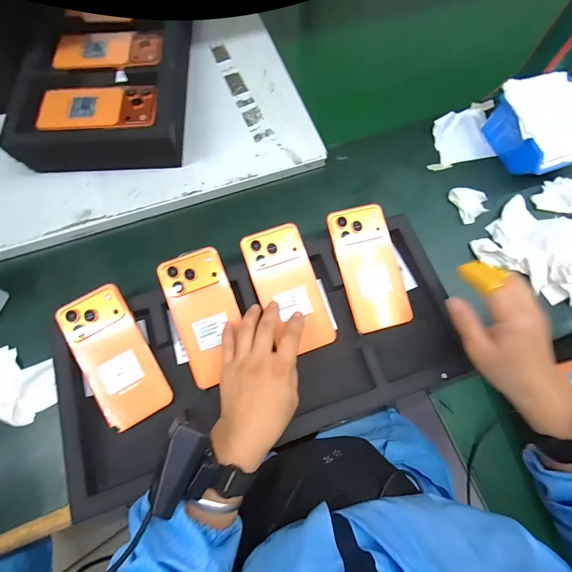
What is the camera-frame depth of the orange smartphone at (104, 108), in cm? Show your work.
Edges: (38, 111), (157, 106)
Real size parallel to the image plane ~ 16.9 cm
Size in pixels = sqrt((157 - 38)**2 + (111 - 106)**2) = 119 px
Focal length ~ 320 px
Depth = focal length * real size / size in pixels = 320 * 16.9 / 119 = 45.4 cm
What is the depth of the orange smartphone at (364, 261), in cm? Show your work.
Edges: (351, 208), (387, 328)
Real size parallel to the image plane ~ 16.3 cm
Size in pixels = sqrt((387 - 351)**2 + (328 - 208)**2) = 125 px
Depth = focal length * real size / size in pixels = 320 * 16.3 / 125 = 41.7 cm
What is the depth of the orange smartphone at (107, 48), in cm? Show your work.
Edges: (54, 52), (162, 50)
Real size parallel to the image plane ~ 16.7 cm
Size in pixels = sqrt((162 - 54)**2 + (52 - 50)**2) = 108 px
Depth = focal length * real size / size in pixels = 320 * 16.7 / 108 = 49.5 cm
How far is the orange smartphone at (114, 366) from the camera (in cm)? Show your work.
Edges: (83, 295), (145, 418)
Real size parallel to the image plane ~ 16.4 cm
Size in pixels = sqrt((145 - 83)**2 + (418 - 295)**2) = 138 px
Depth = focal length * real size / size in pixels = 320 * 16.4 / 138 = 38.0 cm
